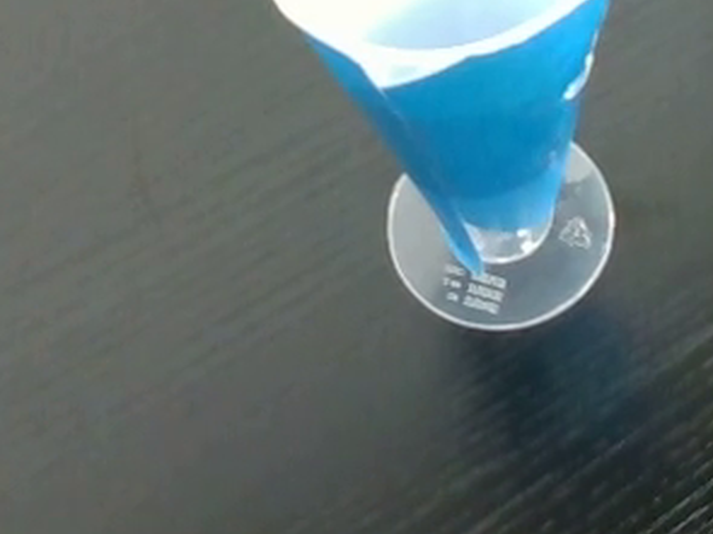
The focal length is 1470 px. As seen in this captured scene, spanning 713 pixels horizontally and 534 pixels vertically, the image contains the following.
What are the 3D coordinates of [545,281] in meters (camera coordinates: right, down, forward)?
(0.043, 0.004, 0.333)

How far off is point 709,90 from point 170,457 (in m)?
0.151

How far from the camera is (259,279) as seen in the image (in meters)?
0.346

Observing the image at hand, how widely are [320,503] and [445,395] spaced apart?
35 millimetres

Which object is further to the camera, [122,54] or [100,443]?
[122,54]

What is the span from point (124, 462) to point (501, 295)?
0.090 meters

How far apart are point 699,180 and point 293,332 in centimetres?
10.1

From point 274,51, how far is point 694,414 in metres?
0.139

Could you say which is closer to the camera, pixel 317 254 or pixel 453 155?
pixel 453 155

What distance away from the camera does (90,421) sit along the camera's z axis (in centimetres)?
33.8

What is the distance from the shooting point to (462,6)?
0.231 m

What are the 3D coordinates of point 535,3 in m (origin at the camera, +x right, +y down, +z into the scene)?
(0.027, -0.041, 0.224)

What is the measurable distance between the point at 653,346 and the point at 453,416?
4.7cm

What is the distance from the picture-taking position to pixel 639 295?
0.329 m

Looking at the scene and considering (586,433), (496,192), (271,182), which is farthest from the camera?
(271,182)

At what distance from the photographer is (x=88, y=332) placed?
0.348m

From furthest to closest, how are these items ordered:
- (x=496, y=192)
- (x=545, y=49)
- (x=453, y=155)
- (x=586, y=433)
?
(x=586, y=433), (x=496, y=192), (x=453, y=155), (x=545, y=49)

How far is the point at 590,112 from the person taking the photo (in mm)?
351

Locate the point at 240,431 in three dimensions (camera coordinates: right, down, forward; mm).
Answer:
(-25, 36, 332)

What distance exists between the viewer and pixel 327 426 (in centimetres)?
32.9

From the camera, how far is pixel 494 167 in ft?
0.867

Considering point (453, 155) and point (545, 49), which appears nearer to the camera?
point (545, 49)

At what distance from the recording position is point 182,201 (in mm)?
358
